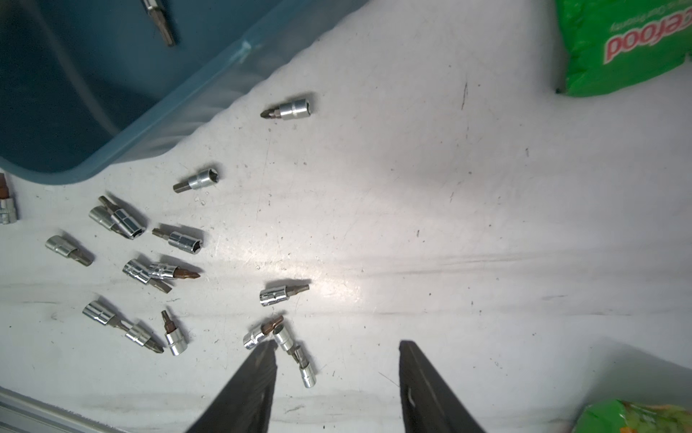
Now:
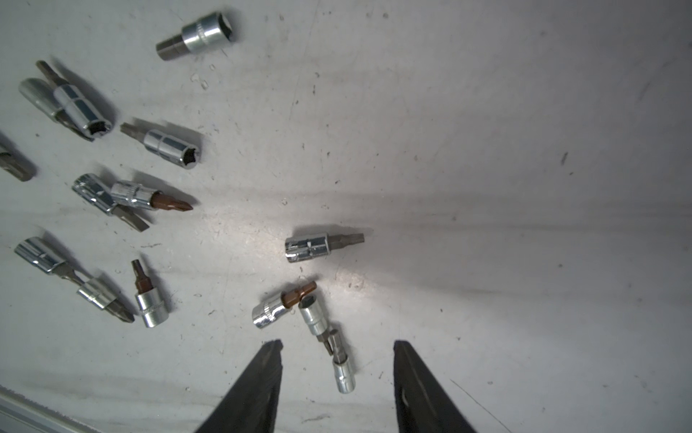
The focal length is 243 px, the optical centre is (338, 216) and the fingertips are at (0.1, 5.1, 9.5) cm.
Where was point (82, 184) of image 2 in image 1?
[129, 267]
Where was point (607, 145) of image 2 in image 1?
[440, 225]
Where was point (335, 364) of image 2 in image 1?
[301, 369]
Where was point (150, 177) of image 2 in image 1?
[171, 257]
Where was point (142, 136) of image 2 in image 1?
[167, 237]
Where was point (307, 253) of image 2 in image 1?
[273, 300]
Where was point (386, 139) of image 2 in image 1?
[315, 228]
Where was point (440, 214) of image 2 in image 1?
[354, 269]
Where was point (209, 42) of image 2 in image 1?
[203, 185]
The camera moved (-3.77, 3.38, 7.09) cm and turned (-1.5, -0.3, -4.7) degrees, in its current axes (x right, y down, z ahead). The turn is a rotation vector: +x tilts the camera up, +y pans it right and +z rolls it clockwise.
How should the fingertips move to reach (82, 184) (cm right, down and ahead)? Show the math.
Same point in image 1: (129, 267)
Lens distortion: small, but non-square pixels can throw off triangulation
Estimated depth: about 12.1 cm
Right of the camera = (x - centre x) * depth / focal length = (82 - 338) * 12.1 / 243 = -12.7 cm
Down from the camera = (y - centre y) * depth / focal length = (184 - 216) * 12.1 / 243 = -1.6 cm
Offset = (right, down, depth) - fingertips = (-12.7, -1.6, 12.1) - (0.1, 5.1, 9.5) = (-12.8, -6.7, 2.6) cm
If I closed now, would that point be between the fingertips? no
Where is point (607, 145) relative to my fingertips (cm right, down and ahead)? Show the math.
Same point in image 1: (440, 225)
Lens distortion: small
Without the rotation = (440, 225) rotated by (1.5, 0.3, 4.7) degrees = (441, 227)
Parallax in x = 441 - 607 = -166 px
Pixels from centre = 441 - 338 = 103 px
Depth = (focal length * move right - pixels from centre * move ahead) / parallax = (243 * (-3.77) - 103 * 7.09) / (-166) = (-916.11 - 730.27) / (-166) = -1646.38 / (-166) = 9.9 cm
Right of the camera: about 11.1 cm
Down from the camera: about -2.7 cm
Offset = (right, down, depth) - fingertips = (11.1, -2.7, 9.9) - (0.1, 5.1, 9.5) = (11.0, -7.8, 0.4) cm
If I closed now, would that point be between the fingertips? no
